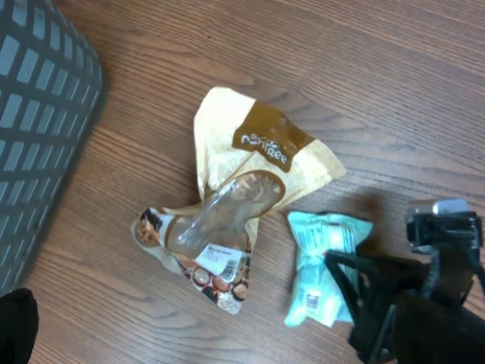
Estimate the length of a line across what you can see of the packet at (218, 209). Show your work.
True size ~ 19.3 cm
Endpoints: (173, 271), (286, 118)
Size in the image = sqrt((286 - 173)**2 + (271 - 118)**2) = 190 px
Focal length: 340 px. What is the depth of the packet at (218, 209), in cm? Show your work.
Depth = focal length * true size / size in the image = 340 * 19.3 / 190 = 34.5 cm
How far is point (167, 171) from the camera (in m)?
0.403
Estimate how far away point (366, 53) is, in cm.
36.4
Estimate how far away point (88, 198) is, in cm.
42.0
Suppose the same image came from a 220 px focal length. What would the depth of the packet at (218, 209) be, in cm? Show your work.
Depth = focal length * true size / size in the image = 220 * 19.3 / 190 = 22.3 cm
